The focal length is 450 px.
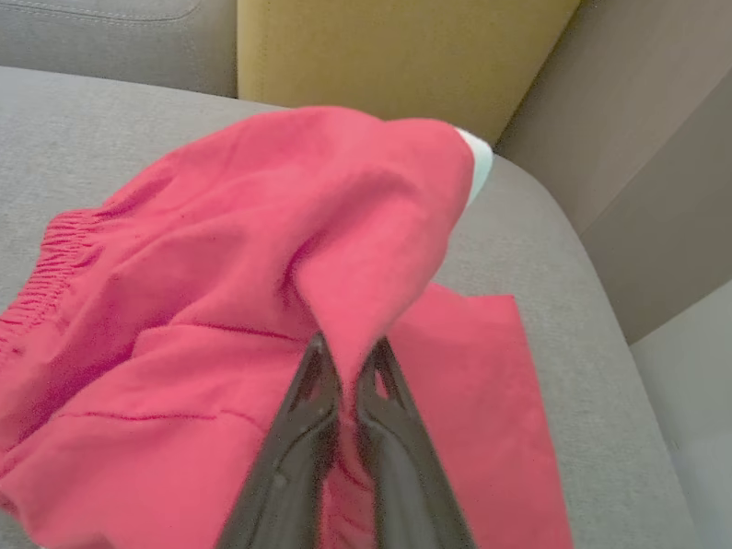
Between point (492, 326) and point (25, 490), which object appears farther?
point (492, 326)

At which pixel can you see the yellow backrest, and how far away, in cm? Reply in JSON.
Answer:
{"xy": [415, 22], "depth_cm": 40.9}

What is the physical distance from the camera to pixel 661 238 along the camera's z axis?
0.433 metres

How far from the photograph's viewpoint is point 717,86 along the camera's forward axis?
0.321 m

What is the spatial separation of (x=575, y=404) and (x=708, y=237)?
0.286m

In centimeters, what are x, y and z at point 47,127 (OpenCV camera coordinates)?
(-20.2, -9.4, 28.1)

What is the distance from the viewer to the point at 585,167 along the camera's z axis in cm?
43.6

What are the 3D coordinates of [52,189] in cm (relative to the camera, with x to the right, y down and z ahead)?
(-17.5, -4.8, 24.6)

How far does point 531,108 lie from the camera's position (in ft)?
1.663

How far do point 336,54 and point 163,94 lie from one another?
165mm

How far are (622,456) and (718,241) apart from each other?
0.301 m

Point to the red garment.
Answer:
(194, 325)

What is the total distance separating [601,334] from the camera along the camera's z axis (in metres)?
0.312

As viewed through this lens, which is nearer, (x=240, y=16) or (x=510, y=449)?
(x=510, y=449)

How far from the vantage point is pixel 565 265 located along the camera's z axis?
35.2 centimetres

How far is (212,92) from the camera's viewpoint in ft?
1.688

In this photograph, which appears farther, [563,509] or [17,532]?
[563,509]

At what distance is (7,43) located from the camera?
42.0 centimetres
